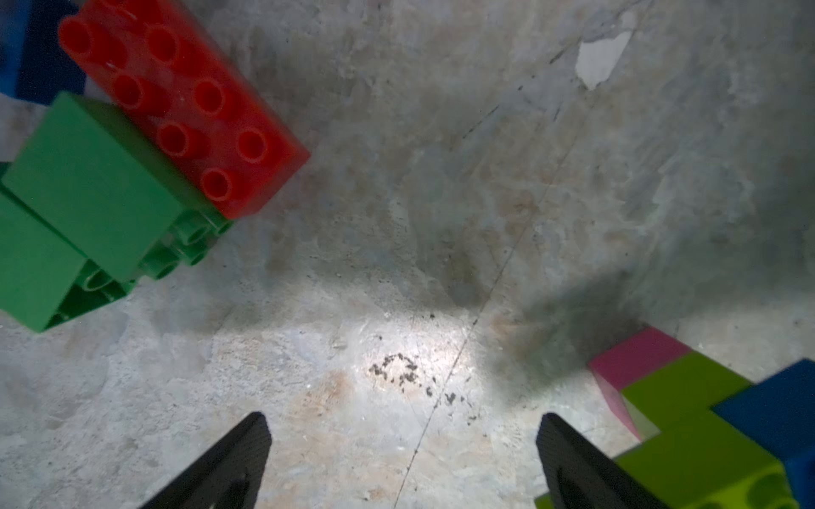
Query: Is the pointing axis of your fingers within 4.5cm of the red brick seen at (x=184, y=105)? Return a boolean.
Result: False
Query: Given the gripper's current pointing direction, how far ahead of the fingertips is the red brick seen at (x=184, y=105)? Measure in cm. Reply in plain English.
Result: The approach depth from the fingertips to the red brick seen at (x=184, y=105) is about 3.4cm.
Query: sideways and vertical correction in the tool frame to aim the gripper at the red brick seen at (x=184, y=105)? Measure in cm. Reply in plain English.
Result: In the gripper's own frame, pointing the fingers straight at the red brick seen at (x=184, y=105) calls for a shift of 6.5cm left and 8.8cm up.
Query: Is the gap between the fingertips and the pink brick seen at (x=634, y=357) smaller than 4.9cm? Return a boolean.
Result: False
